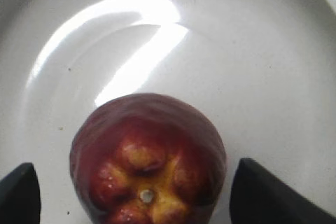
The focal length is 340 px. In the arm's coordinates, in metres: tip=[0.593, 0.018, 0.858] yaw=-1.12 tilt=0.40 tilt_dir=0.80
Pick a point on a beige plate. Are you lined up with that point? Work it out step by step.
Beige plate: at (278, 67)
Where the gripper would land: (151, 161)
Gap right in the picture ≈ 0.062 m
Gap up in the picture ≈ 0.046 m
Picture right, in the arm's axes = (cos(yaw), sin(yaw)) = (cos(-1.12), sin(-1.12)) = (0.436, -0.900)
Picture up, in the arm's axes = (-sin(yaw), cos(yaw)) = (0.900, 0.436)
Move = gap right * picture right + gap up * picture up = 0.062 * (0.436, -0.900) + 0.046 * (0.900, 0.436) = (0.068, -0.036) m
Goal = tip + move = (0.593, 0.018) + (0.068, -0.036) = (0.661, -0.018) m
Length of the move = sqrt(0.068^2 + (-0.036)^2) = 0.077 m
Lined up (within 0.02 m)? 0.077 >= 0.02, so no
